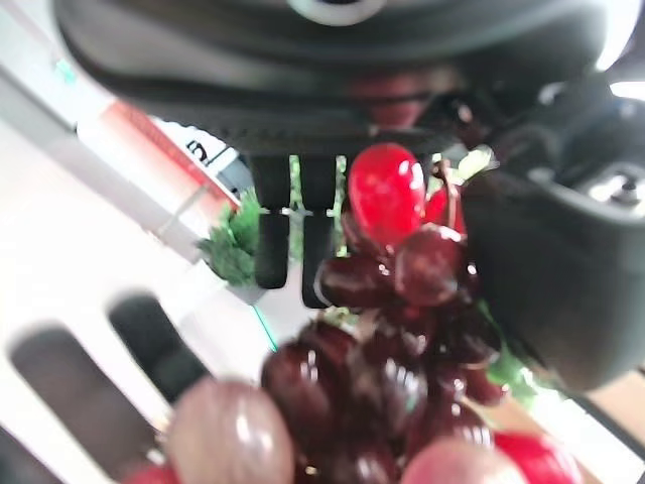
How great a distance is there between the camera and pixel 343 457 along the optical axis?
0.071 meters

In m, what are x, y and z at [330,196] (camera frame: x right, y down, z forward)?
(-0.004, -0.023, 0.130)

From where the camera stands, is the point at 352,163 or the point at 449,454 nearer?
the point at 449,454

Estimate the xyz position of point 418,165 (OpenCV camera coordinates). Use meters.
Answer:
(0.025, -0.027, 0.099)

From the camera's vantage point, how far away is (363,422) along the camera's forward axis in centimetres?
7.5

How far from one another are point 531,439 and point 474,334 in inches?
1.16

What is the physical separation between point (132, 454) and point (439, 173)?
0.574 ft

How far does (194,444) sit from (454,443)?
0.054m

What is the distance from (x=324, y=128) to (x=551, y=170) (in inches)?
1.86

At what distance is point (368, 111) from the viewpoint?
6.3cm

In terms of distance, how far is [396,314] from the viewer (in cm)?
8.5

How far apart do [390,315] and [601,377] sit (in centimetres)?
4.6

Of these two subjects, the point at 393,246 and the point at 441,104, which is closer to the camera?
the point at 441,104

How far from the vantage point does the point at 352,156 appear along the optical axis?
0.100 metres

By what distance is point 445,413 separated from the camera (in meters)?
0.079

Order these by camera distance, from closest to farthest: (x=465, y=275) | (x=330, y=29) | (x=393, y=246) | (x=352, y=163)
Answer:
(x=330, y=29) < (x=465, y=275) < (x=393, y=246) < (x=352, y=163)

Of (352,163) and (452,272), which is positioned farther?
(352,163)

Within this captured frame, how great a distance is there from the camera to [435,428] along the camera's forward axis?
7.7 cm

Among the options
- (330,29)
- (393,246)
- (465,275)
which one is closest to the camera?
(330,29)

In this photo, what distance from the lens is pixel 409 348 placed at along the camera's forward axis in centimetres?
8.0

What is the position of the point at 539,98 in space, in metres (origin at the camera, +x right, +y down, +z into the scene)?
(0.041, -0.031, 0.063)

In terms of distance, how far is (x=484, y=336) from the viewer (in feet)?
0.242
